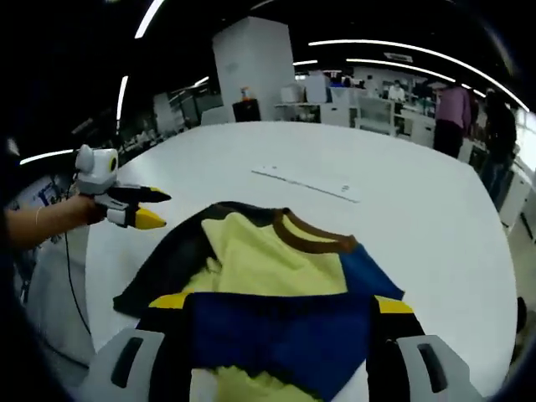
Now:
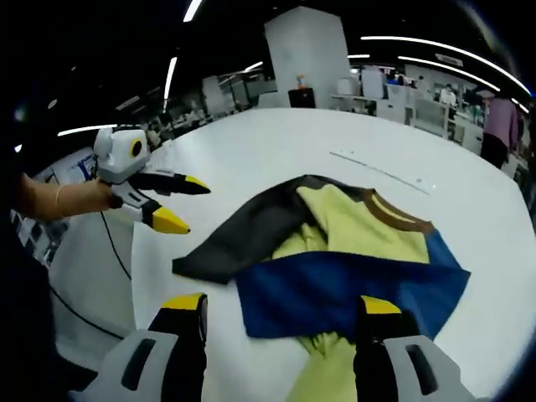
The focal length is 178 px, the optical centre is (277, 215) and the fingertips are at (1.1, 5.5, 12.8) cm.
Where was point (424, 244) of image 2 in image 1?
[340, 266]
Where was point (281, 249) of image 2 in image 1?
[190, 284]
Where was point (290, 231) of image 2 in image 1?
[199, 265]
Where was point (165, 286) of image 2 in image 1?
[110, 321]
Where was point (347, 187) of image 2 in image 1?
[258, 209]
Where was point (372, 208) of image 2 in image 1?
[280, 232]
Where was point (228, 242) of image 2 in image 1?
[149, 280]
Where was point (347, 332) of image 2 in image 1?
[243, 366]
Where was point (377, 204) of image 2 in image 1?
[286, 226]
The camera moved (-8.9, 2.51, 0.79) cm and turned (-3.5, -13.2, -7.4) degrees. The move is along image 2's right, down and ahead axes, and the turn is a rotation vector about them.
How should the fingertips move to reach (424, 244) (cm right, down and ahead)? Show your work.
Match in image 1: (340, 266)
Lens distortion: too large to triangulate
Depth ≈ 19.0 cm
Right of the camera ≈ 21.1 cm
Down from the camera ≈ 4.1 cm
Offset = (right, down, depth) - fingertips = (21.1, 4.1, 19.0) - (1.1, 5.5, 12.8) = (20.0, -1.4, 6.2) cm
Between the fingers? no
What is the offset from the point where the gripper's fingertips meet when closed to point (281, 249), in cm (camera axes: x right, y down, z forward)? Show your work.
Match in image 1: (190, 284)
Lens distortion: too large to triangulate
Depth ≈ 24.2 cm
Right of the camera = (x - centre x) * depth / focal length = (281 - 277) * 24.2 / 178 = 0.5 cm
Down from the camera = (y - centre y) * depth / focal length = (249 - 215) * 24.2 / 178 = 4.6 cm
Offset = (right, down, depth) - fingertips = (0.5, 4.6, 24.2) - (1.1, 5.5, 12.8) = (-0.6, -0.9, 11.4) cm
Between the fingers? no
